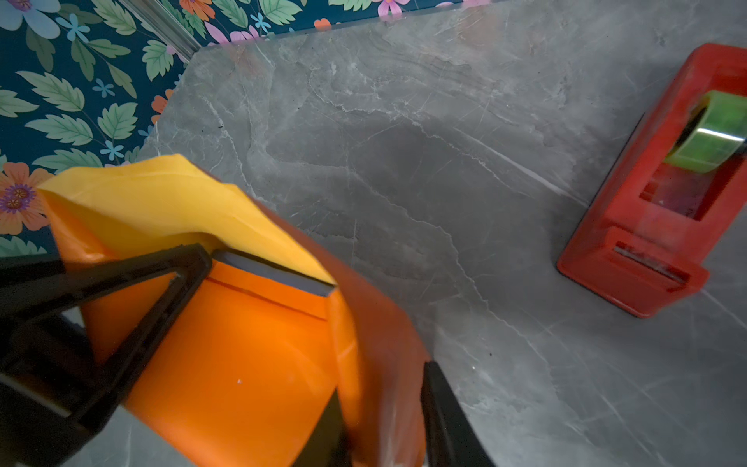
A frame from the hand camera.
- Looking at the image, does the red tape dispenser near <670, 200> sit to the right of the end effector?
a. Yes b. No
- a. Yes
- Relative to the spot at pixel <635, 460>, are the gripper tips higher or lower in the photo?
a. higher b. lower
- a. higher
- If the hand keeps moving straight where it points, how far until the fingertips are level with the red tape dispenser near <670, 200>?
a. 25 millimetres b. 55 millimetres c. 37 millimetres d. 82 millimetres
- d. 82 millimetres
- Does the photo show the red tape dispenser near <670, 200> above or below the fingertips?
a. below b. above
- b. above
